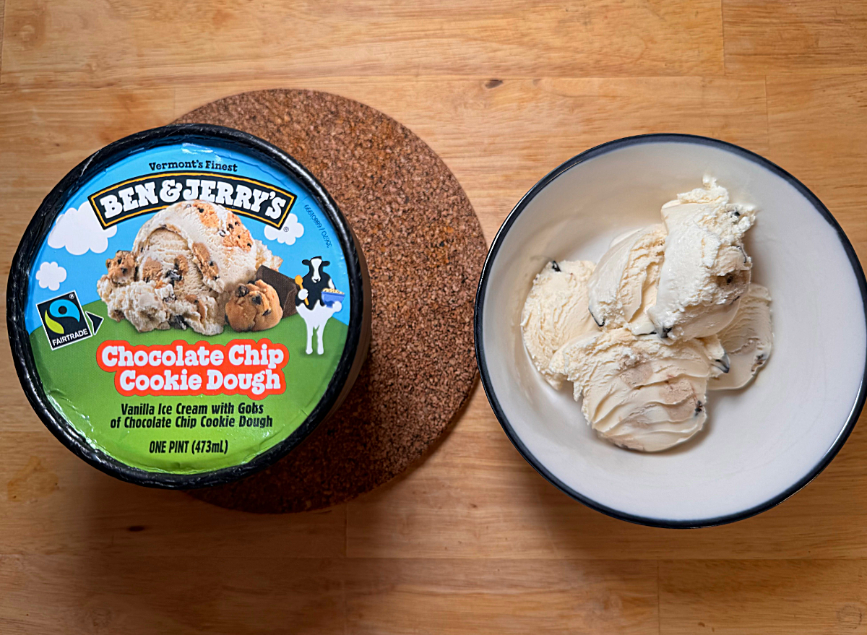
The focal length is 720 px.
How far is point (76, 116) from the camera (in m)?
0.275
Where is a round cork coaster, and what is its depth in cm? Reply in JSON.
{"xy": [402, 284], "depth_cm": 26.2}
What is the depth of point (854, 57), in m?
0.269
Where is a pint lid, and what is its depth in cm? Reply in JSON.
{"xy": [186, 306], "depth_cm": 20.4}
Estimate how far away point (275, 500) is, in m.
0.260
